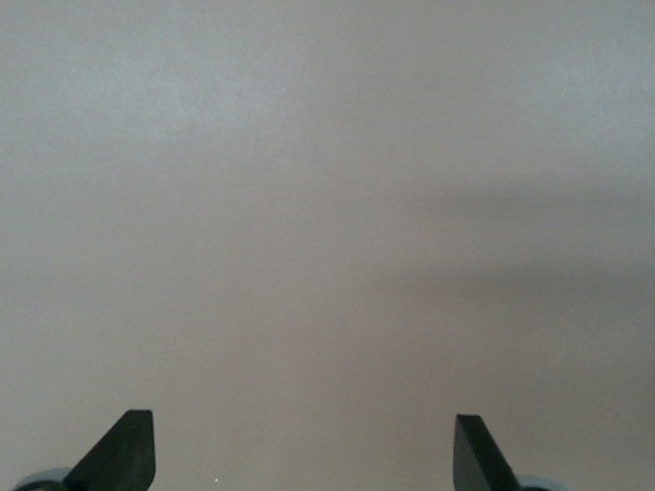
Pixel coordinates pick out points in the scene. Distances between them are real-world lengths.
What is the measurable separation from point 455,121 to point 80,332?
1.727 ft

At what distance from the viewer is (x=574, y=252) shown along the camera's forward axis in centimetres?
60.0

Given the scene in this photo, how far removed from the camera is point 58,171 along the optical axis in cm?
60.7

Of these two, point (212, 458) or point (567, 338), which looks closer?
point (567, 338)

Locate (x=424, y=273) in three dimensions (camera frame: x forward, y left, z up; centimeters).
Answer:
(61.3, -11.7, -3.3)

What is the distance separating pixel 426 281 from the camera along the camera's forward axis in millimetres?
614

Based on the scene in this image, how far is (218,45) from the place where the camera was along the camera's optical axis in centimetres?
57.1

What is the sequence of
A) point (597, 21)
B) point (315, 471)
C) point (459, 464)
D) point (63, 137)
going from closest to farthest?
point (459, 464)
point (597, 21)
point (63, 137)
point (315, 471)

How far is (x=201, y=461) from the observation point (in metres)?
0.677

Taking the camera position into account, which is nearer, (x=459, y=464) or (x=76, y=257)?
(x=459, y=464)

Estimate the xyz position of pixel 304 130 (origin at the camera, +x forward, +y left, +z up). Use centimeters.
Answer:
(58.5, 2.6, 13.1)

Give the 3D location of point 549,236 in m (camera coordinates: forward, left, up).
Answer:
(0.598, -0.263, 0.011)

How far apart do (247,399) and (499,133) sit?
448 millimetres

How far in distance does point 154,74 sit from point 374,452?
0.538 metres

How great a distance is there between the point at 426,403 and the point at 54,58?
60.5 centimetres

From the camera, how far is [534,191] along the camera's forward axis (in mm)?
588

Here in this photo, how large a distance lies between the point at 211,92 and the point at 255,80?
0.174 ft

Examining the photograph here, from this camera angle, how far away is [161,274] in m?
0.627

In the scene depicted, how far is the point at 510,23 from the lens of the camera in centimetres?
55.3

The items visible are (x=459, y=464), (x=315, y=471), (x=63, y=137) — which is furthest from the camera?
(x=315, y=471)

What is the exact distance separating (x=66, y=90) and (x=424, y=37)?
1.345 ft

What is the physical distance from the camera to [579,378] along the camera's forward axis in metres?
0.631

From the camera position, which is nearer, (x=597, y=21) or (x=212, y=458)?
(x=597, y=21)
